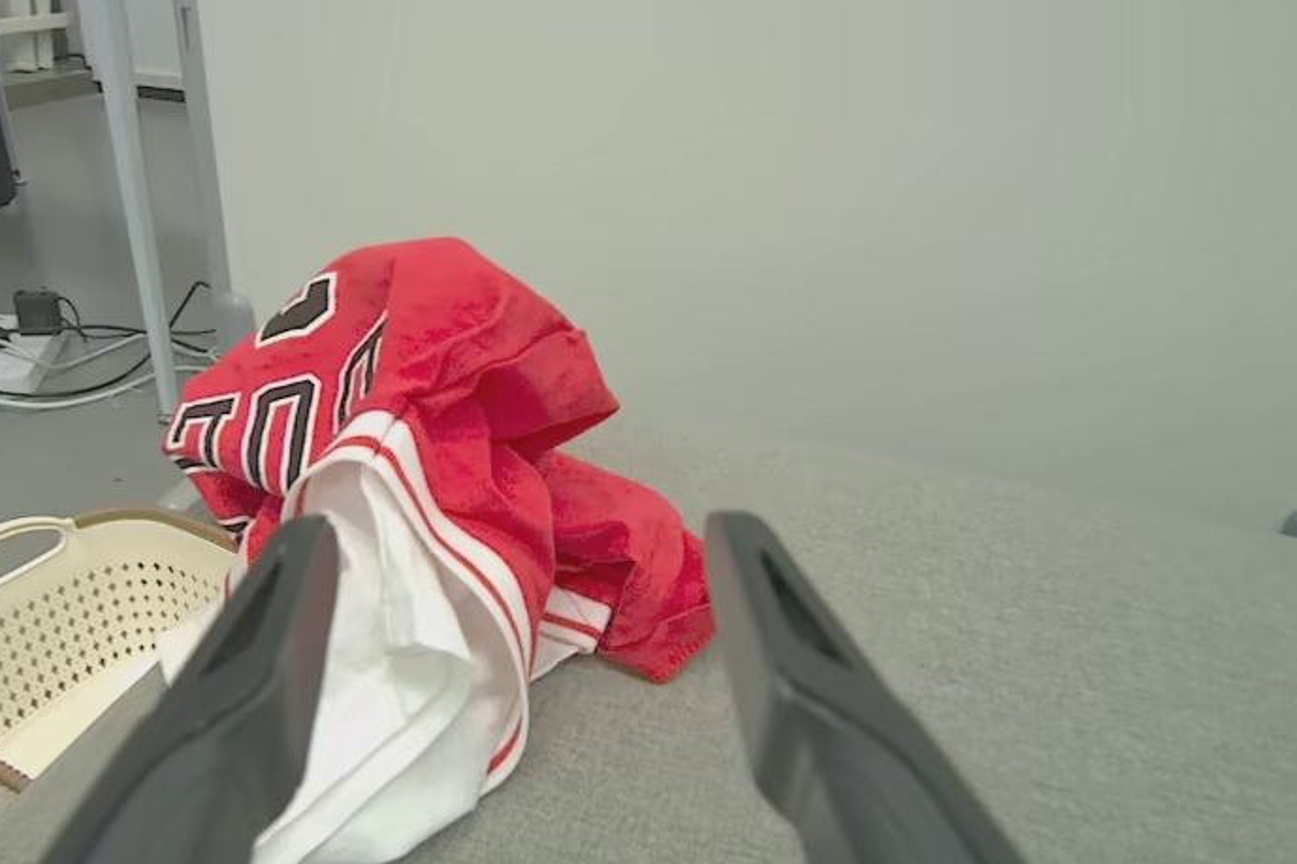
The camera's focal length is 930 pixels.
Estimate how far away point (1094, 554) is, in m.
0.377
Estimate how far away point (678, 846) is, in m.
0.245
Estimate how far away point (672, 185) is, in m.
0.740
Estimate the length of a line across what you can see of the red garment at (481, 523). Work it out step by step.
True span ≈ 16.2 cm
Opposite edges: (291, 298), (587, 650)
Span in the image = √((587 - 291)² + (650 - 298)²) = 460 px
